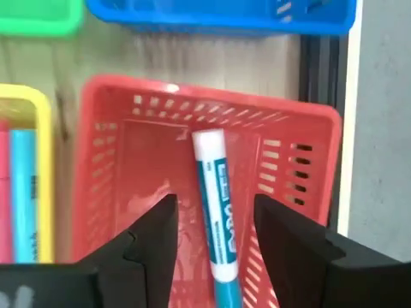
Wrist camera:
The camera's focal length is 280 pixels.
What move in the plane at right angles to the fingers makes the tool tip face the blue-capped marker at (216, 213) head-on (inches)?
0.2 right; 1.2 down
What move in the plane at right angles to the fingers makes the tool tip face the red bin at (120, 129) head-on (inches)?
1.9 left; 0.6 up
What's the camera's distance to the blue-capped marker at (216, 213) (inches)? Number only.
6.2
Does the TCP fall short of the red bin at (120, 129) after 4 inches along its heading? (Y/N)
N.
